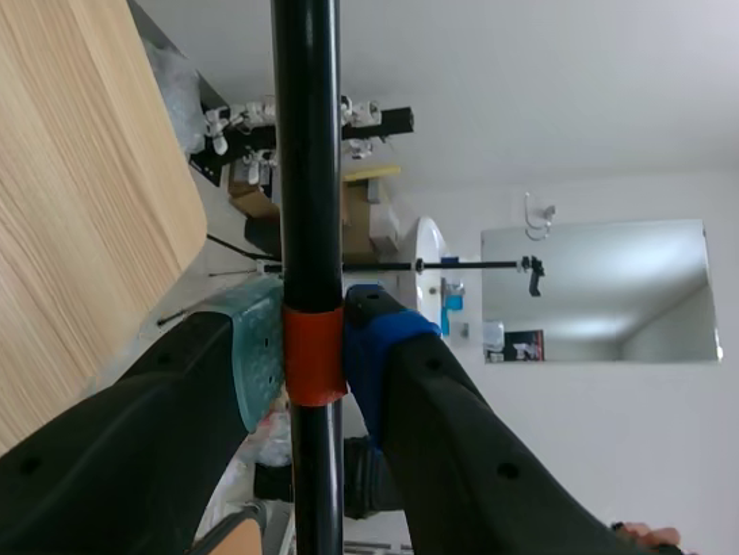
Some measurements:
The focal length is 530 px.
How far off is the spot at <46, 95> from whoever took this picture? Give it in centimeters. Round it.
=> 38
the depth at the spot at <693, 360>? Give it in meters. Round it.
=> 2.06
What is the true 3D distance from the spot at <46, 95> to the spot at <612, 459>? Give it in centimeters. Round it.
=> 221
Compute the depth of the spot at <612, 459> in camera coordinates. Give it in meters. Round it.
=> 2.05
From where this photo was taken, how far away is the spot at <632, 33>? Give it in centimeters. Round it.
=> 148
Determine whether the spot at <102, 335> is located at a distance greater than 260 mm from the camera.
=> Yep
